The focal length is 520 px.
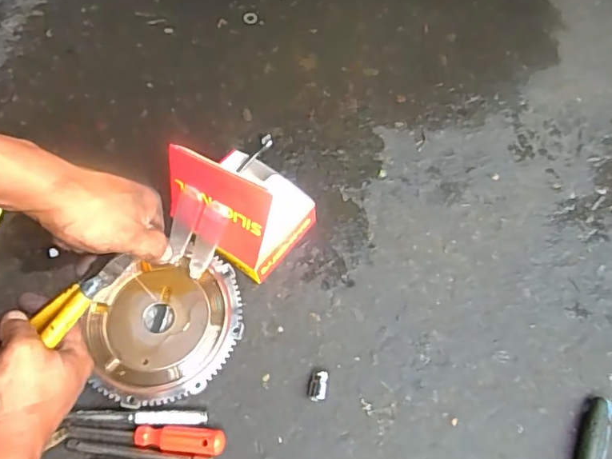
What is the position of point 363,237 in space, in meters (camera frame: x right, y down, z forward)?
(0.071, 0.009, 0.646)

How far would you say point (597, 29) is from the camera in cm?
78.6

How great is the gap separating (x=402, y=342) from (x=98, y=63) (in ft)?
1.873

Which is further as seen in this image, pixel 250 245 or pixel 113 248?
pixel 250 245

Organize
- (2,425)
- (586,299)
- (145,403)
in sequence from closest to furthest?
(2,425) → (145,403) → (586,299)

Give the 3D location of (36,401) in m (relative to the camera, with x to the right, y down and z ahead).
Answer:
(-0.191, 0.123, 0.376)

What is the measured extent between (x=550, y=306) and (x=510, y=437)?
0.158 m

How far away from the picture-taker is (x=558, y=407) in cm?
55.4

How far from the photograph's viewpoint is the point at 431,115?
719 mm

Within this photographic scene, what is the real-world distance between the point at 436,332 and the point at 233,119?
388 mm

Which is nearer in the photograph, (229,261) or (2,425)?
(2,425)

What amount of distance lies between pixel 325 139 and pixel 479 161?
207mm

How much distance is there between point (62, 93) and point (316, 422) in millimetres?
565

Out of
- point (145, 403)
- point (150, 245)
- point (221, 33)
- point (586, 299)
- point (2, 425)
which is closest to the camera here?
point (2, 425)

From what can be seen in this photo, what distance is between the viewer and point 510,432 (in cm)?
54.6

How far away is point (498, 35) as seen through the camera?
774mm

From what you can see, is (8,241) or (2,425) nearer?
(2,425)

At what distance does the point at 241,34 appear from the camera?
792mm

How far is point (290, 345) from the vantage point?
1.941ft

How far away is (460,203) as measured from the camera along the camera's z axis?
663 mm

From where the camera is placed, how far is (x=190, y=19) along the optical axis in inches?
31.48

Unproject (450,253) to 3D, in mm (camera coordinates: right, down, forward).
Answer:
(176, 29, 635)

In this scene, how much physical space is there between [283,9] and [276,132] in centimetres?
23.4
